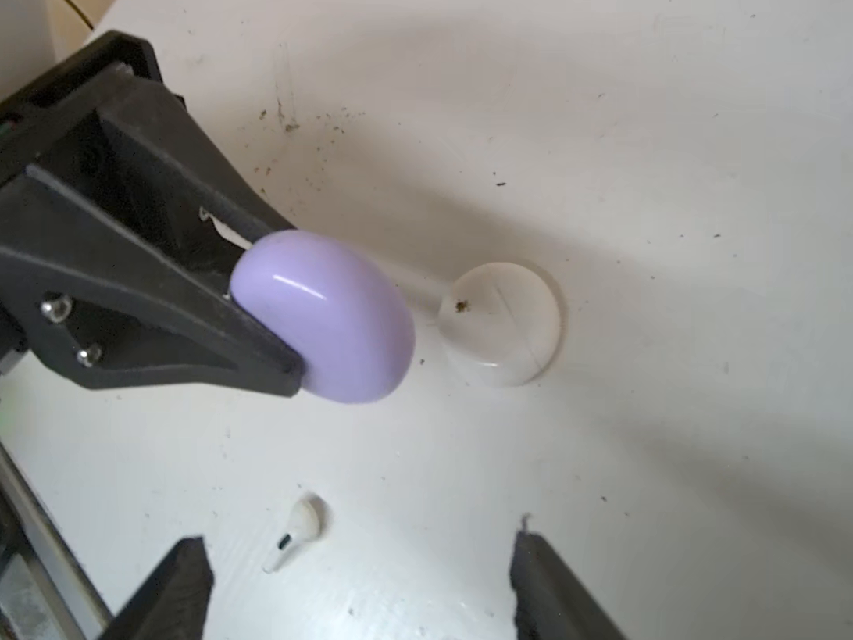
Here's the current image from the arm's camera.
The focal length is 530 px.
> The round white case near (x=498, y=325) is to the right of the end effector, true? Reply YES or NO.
YES
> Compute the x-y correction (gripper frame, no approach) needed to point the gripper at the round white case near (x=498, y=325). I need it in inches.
2.4 inches to the right, 1.2 inches down
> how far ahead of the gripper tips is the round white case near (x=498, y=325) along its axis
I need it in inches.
5.0 inches
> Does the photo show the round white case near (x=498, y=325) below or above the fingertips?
above
